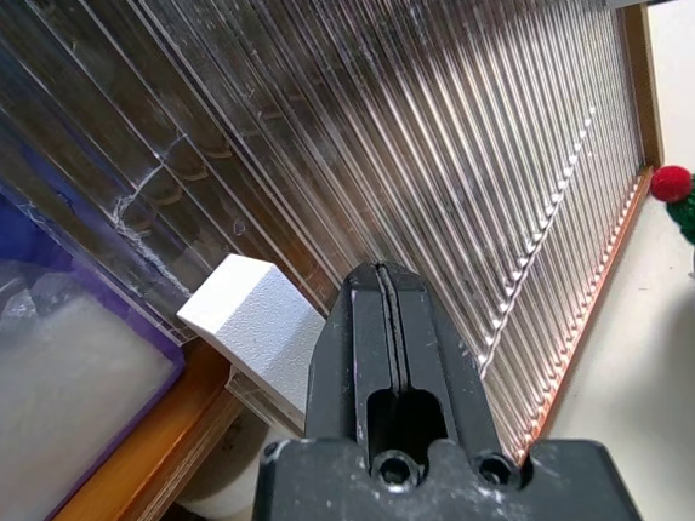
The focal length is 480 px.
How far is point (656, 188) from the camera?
175 mm

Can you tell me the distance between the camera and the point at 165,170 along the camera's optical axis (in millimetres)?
99

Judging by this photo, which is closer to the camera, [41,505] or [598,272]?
[41,505]

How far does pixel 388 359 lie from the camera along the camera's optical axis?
0.265ft

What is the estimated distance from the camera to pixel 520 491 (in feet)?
0.21

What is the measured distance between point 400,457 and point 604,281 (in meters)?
0.22

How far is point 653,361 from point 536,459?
0.638ft

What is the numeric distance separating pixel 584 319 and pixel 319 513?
21.0 centimetres

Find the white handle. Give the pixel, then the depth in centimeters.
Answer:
(250, 320), 9.5 centimeters

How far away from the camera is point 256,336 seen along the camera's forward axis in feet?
0.31

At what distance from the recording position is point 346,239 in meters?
0.13

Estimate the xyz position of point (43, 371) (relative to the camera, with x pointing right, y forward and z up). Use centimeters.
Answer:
(-6.1, 9.4, -2.2)

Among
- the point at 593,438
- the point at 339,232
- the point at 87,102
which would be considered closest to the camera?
the point at 87,102

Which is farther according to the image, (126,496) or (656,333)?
(656,333)

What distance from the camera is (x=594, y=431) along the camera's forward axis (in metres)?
0.21

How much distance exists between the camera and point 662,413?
204 mm

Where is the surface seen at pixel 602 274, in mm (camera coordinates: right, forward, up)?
(128, 241, -7)
